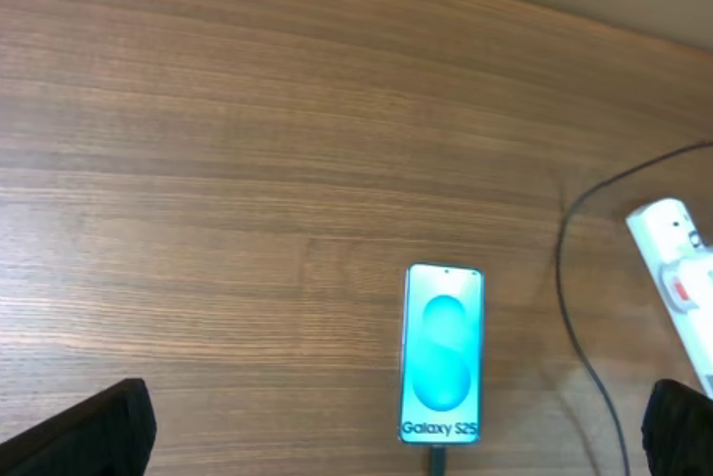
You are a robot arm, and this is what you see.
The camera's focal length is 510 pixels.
1. Would the white adapter be cut away before the middle if you cropped the photo bit by bit from its left side? Answer in JSON.
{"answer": "no"}
2. Would the claim 'the white adapter sits to the left of the phone from the camera's view' be a mistake? Answer in JSON.
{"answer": "yes"}
